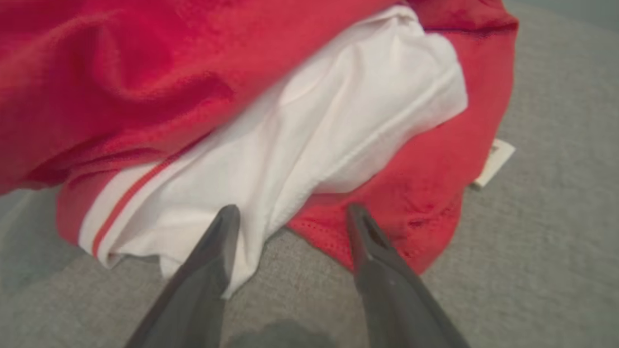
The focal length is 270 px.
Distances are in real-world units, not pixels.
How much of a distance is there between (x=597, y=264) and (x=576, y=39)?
16.2cm

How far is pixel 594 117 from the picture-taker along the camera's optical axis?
5.13 inches

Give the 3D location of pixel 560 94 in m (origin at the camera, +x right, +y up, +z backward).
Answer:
(0.126, 0.040, -0.139)

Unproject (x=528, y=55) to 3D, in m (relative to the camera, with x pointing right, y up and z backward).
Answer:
(0.125, 0.068, -0.160)

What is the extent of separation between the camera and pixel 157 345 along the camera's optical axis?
0.052 metres

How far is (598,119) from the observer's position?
129 mm

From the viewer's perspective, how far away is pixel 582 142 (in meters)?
0.120

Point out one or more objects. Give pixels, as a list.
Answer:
- garment (255,106)

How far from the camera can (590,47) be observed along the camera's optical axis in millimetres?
171

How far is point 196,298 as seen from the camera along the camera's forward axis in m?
0.064

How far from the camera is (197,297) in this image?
0.210 feet

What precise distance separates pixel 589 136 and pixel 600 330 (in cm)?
8.6

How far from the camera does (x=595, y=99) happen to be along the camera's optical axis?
139 mm
